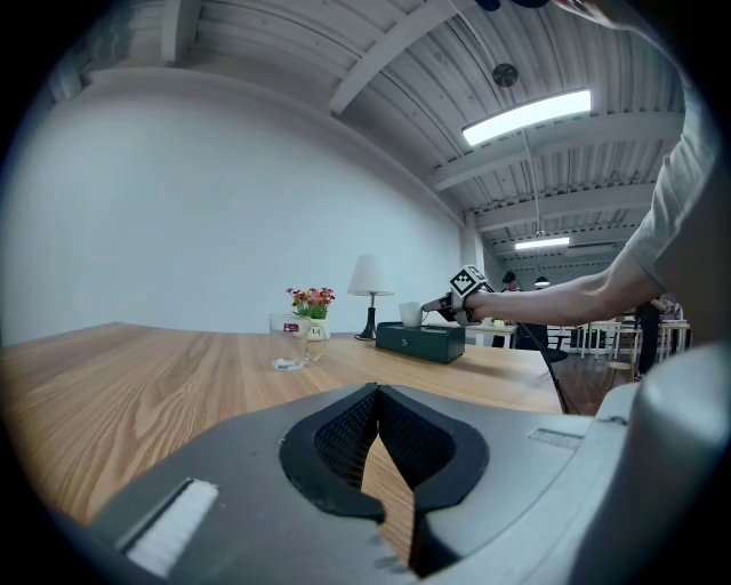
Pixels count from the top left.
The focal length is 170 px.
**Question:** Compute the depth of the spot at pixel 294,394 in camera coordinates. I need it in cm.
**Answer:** 19.8 centimeters

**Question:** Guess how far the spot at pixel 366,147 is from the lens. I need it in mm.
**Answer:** 1381 millimeters

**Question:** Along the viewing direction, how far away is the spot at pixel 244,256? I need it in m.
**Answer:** 0.786 meters

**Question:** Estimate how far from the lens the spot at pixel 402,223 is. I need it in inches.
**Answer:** 65.4 inches

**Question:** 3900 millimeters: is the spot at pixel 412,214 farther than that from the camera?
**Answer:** no

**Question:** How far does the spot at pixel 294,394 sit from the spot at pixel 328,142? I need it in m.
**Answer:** 1.676 meters

